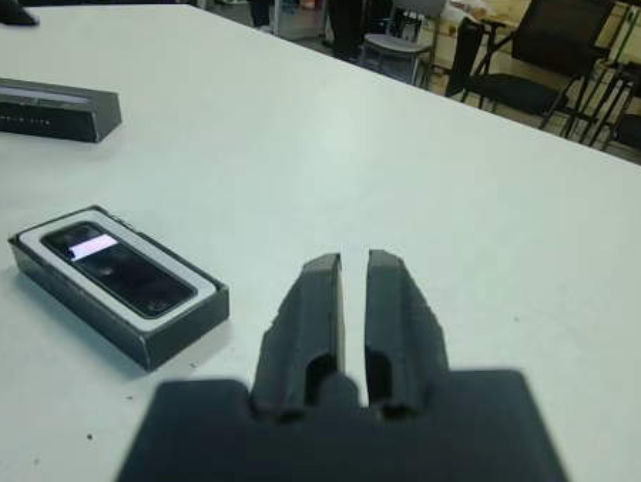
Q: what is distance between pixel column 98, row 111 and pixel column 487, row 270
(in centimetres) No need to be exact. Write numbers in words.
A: Thirty-three centimetres
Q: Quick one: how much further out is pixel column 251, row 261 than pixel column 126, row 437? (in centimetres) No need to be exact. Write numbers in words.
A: Ten centimetres
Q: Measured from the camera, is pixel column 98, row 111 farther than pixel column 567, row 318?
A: Yes
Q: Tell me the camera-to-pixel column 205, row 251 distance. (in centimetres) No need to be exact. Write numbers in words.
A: Twenty-seven centimetres
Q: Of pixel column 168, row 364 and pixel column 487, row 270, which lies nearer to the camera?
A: Pixel column 168, row 364
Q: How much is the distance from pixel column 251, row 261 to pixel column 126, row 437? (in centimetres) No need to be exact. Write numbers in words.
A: Twelve centimetres
